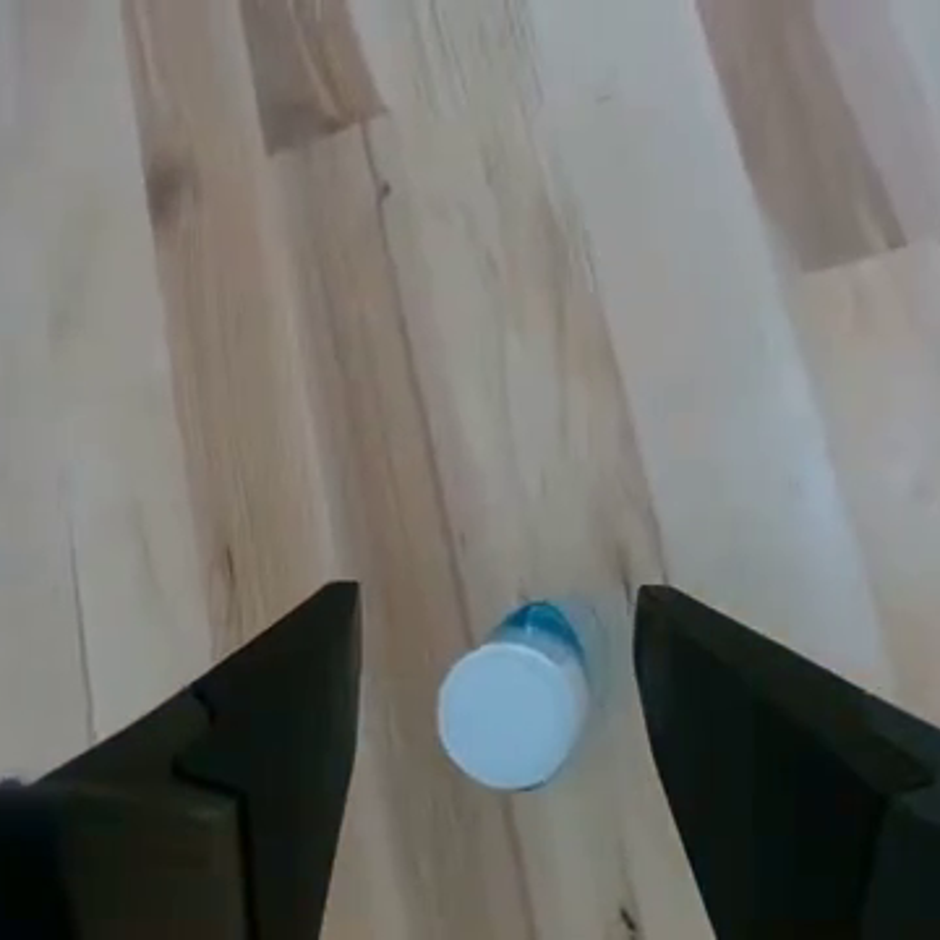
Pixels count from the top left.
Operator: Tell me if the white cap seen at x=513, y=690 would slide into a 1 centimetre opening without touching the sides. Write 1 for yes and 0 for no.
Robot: 0
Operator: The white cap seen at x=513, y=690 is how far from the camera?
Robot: 13.3 centimetres
